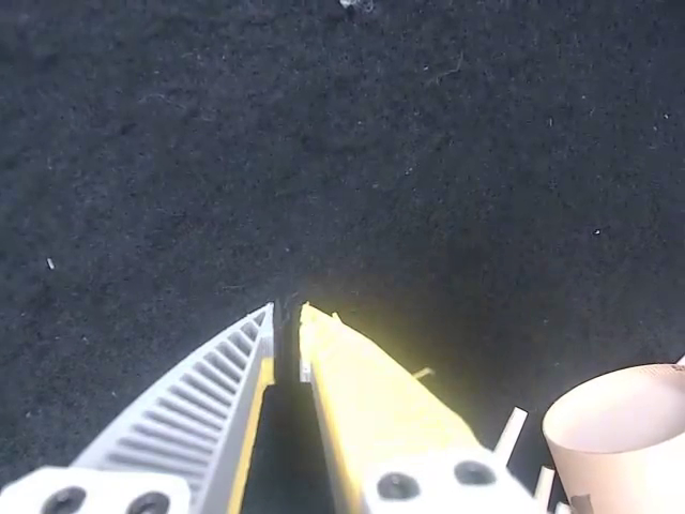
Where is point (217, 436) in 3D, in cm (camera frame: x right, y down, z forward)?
(-2.0, 3.4, 8.8)

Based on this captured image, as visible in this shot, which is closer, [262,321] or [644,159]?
[262,321]

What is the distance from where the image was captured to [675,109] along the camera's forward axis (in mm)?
195

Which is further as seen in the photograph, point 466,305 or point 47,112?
point 466,305

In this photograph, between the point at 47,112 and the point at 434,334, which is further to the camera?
the point at 434,334

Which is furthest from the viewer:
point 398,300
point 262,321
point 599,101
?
point 599,101

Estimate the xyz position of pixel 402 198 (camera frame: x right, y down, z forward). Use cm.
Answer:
(2.4, -1.7, 16.3)

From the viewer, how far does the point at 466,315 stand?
169 mm

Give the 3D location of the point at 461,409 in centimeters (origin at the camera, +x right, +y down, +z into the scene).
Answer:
(4.5, 5.5, 16.8)

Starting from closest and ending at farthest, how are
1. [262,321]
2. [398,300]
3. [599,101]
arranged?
[262,321] < [398,300] < [599,101]

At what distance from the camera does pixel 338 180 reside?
0.157 m

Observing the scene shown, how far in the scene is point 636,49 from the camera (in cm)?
19.1

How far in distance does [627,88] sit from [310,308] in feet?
0.499

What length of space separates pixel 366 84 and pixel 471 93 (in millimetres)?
39

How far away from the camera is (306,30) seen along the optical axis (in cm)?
15.5

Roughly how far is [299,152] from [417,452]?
0.100 meters

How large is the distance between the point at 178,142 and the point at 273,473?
0.334 feet

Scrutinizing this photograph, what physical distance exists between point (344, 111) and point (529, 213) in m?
0.077

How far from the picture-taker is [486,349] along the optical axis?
0.171m

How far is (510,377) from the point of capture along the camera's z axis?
0.173 metres

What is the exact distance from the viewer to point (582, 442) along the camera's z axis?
15.3 cm

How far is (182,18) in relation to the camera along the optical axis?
0.475 feet

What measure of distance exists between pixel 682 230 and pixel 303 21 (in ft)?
0.549
